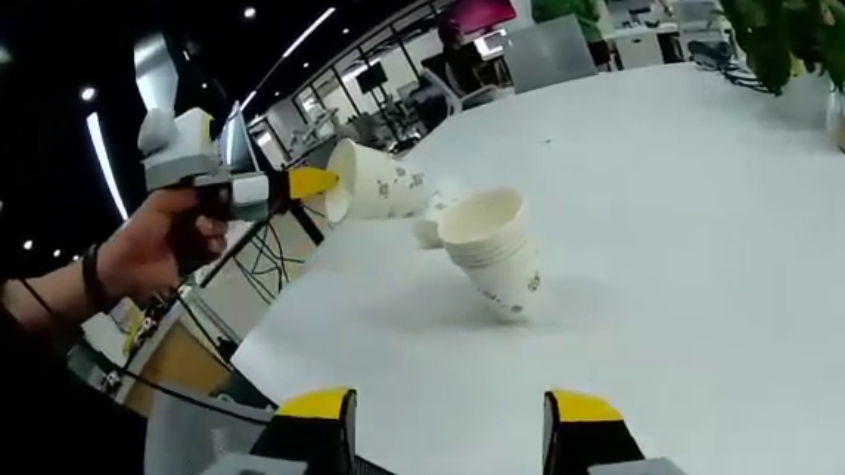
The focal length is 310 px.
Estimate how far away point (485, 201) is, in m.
0.27
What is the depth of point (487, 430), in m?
0.21
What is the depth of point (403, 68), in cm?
457.1
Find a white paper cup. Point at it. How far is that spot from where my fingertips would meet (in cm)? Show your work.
Where the fingertips would meet: pixel (473, 365), depth ≈ 12.8 cm
White paper cup: pixel (509, 283), depth ≈ 24.7 cm
Ahead = object depth - fingertip depth = 24.7 - 12.8 = 11.9 cm
Right of the fingertips ≈ 3.9 cm
Down from the fingertips ≈ -1.9 cm
Total distance = √(ahead² + right² + down²) = √(11.9² + 3.9² + (-1.9)²) = 12.7 cm
